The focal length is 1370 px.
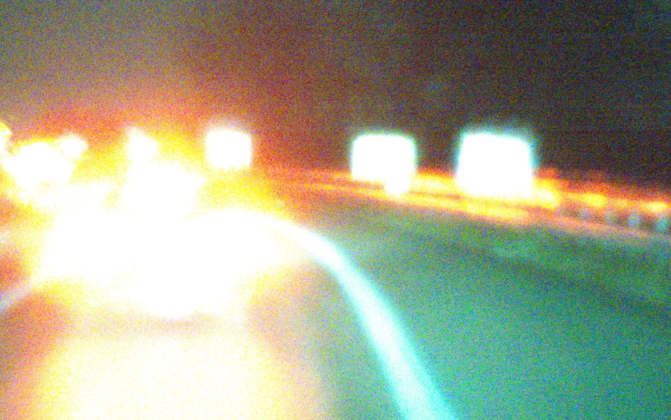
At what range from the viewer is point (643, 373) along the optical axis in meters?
10.8

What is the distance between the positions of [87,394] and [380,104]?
3137cm

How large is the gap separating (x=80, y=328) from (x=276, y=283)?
1.83 meters

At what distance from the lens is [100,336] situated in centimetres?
1258

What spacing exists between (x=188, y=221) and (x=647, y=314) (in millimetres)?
5081

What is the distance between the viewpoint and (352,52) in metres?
40.4

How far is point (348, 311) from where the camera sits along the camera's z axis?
1468 cm

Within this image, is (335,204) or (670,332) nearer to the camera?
(670,332)

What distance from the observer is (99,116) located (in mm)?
68386

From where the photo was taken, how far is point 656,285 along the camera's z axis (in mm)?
17022

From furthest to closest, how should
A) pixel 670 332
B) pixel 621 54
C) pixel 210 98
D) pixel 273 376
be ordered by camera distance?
pixel 210 98 > pixel 621 54 > pixel 670 332 > pixel 273 376

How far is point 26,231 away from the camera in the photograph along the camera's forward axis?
27744 mm

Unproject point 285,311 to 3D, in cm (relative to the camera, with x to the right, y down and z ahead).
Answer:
(-47, 93, 1272)

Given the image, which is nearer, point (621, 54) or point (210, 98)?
point (621, 54)

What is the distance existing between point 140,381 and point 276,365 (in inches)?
50.3

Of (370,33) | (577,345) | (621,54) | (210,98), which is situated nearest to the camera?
(577,345)

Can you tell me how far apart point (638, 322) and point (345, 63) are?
89.0 feet

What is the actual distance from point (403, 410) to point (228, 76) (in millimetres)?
47083

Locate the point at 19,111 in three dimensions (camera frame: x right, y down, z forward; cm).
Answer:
(-1711, -531, 7448)

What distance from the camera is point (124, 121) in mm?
61964

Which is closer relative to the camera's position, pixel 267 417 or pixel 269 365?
pixel 267 417

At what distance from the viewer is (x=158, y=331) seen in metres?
12.8

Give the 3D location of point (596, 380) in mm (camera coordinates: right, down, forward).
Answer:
(1960, 1267, 10284)
